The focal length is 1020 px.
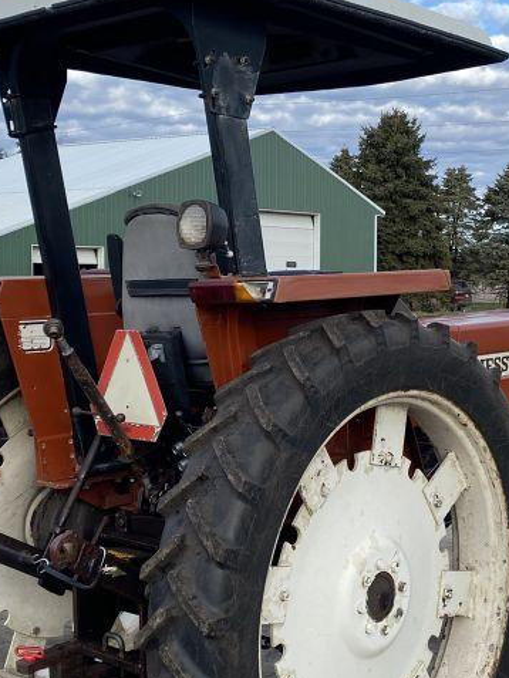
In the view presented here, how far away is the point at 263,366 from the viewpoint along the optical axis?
235cm

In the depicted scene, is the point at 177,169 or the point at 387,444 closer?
the point at 387,444

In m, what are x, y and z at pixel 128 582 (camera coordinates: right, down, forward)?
(-0.39, 0.76, 3.20)

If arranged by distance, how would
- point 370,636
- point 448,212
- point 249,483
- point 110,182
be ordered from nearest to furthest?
point 249,483 → point 370,636 → point 110,182 → point 448,212

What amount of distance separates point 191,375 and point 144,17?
3.38ft

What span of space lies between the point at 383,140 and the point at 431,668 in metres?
31.9

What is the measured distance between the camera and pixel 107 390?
297 centimetres

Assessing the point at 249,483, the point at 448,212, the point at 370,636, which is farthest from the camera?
the point at 448,212

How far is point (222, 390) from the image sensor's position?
2328 mm

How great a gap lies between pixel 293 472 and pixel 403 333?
1.74 ft

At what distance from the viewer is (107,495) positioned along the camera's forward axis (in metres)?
3.28

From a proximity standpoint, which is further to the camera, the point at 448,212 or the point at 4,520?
the point at 448,212

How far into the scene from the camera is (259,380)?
2.33m

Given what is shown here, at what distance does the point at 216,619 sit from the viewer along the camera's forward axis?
2152 millimetres

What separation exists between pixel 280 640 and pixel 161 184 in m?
21.5

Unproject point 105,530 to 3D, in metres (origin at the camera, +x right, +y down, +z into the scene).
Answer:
(-0.48, 0.62, 3.28)

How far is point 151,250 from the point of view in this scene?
306 cm

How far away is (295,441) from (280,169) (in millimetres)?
24667

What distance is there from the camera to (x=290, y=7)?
2657mm

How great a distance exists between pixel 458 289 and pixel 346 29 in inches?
38.9

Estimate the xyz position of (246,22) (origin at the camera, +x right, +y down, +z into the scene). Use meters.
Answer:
(-0.02, -0.83, 2.66)

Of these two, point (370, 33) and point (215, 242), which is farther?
point (370, 33)

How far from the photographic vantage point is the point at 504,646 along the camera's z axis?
298 centimetres
